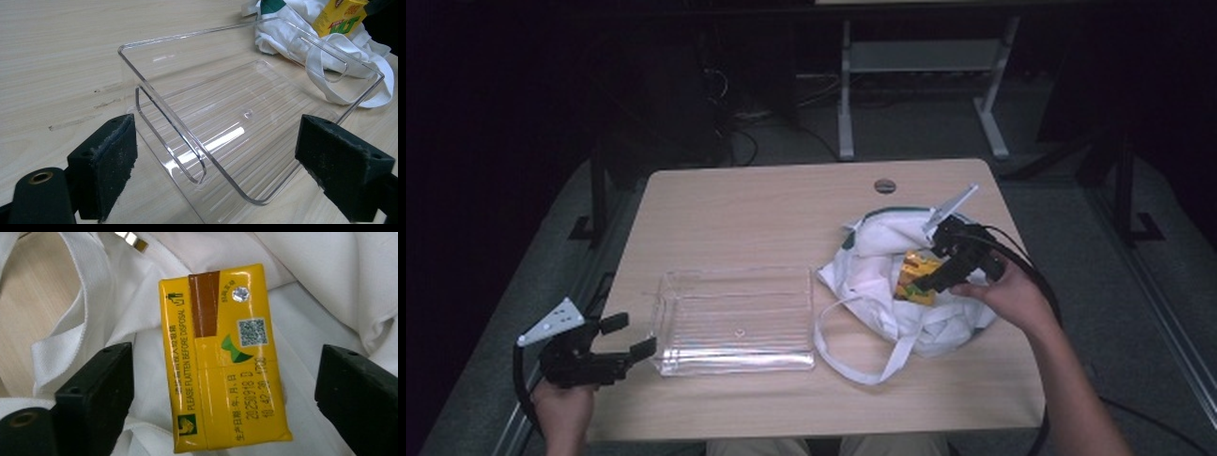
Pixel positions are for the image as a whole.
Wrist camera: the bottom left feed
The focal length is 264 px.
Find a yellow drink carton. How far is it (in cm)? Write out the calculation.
Position in the image: (224, 359)
Opposite edges: (212, 273), (233, 447)
Size in pixels = √((233 − 212)² + (447 − 273)²) = 175 px
Real size ≈ 6.1 cm
Distance from the camera = focal length × real size / size in pixels = 264 × 6.1 / 175 = 9.2 cm
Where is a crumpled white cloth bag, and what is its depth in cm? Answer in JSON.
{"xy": [336, 266], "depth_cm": 17.9}
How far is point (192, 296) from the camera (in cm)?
9.5
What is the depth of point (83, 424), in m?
0.066
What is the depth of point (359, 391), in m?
0.076
